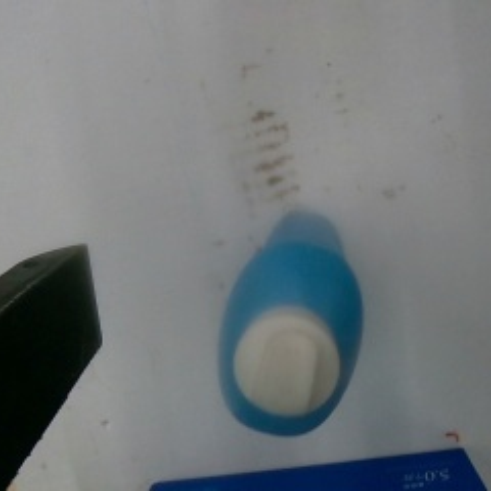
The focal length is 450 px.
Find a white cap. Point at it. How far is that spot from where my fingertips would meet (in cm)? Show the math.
Where the fingertips would meet: pixel (308, 275), depth ≈ 11.4 cm
White cap: pixel (287, 356), depth ≈ 13.3 cm
Forward = object depth - fingertip depth = 13.3 - 11.4 = 1.9 cm
Right of the fingertips ≈ -0.4 cm
Down from the fingertips ≈ 2.6 cm
Distance = √(forward² + right² + down²) = √(1.9² + (-0.4)² + 2.6²) = 3.2 cm
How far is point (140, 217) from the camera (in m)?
0.328
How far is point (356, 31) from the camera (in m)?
0.297
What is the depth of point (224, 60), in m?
0.308
